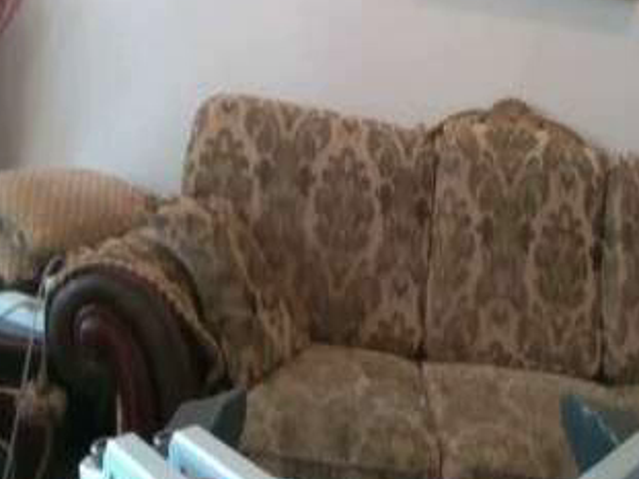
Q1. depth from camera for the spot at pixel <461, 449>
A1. ~138.0 centimeters.

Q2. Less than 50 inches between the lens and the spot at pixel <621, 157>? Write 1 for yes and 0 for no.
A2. 0

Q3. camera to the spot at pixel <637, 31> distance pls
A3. ~211.5 centimeters.

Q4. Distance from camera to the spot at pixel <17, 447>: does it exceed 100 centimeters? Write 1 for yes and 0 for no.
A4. 1

